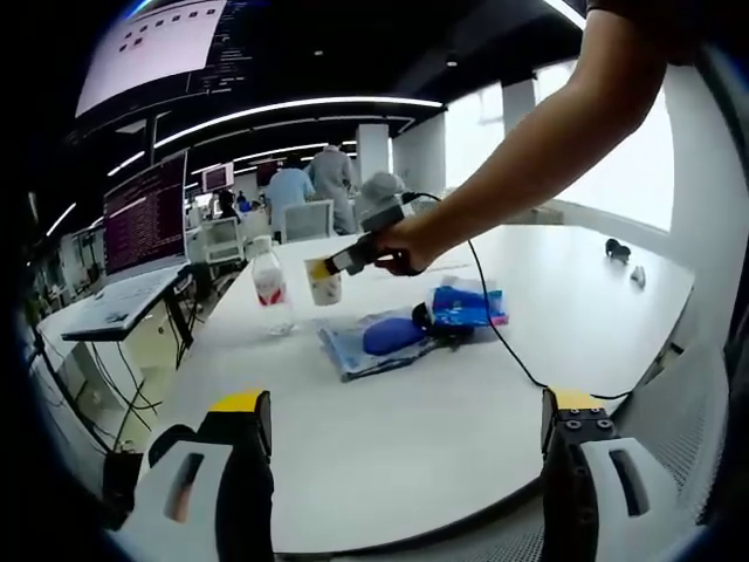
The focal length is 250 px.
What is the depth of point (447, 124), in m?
3.94
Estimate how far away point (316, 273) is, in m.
0.38
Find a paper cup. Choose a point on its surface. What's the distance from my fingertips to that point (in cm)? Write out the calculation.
Where the fingertips would meet: at (393, 385), depth ≈ 12.4 cm
Paper cup: at (325, 289), depth ≈ 40.5 cm
Forward = object depth − fingertip depth = 40.5 − 12.4 = 28.1 cm
Right of the fingertips ≈ -12.0 cm
Down from the fingertips ≈ -5.1 cm
Total distance = √(forward² + right² + down²) = √(28.1² + (-12.0)² + (-5.1)²) = 31.0 cm
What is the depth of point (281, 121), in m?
3.92
